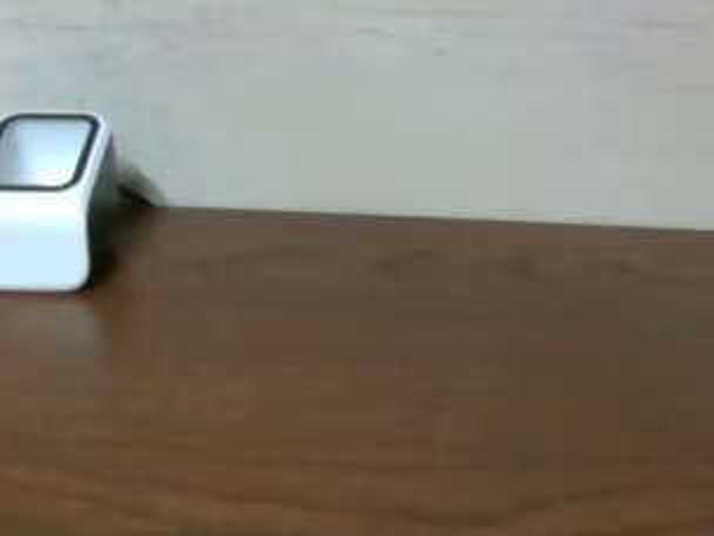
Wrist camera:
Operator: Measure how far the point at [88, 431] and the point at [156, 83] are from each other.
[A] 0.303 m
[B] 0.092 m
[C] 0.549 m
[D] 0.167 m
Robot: A
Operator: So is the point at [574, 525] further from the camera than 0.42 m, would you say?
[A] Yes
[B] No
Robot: B
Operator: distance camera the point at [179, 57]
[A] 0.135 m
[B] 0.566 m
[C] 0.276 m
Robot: B
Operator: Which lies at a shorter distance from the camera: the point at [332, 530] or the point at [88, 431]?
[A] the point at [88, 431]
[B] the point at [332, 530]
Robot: B
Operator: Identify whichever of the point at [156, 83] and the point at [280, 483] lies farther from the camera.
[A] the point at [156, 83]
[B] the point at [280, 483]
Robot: A
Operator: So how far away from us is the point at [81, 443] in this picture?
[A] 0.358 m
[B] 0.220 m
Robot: A
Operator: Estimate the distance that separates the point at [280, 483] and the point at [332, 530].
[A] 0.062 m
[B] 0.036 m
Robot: B
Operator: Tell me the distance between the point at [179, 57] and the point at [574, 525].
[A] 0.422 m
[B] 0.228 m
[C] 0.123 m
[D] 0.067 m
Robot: A
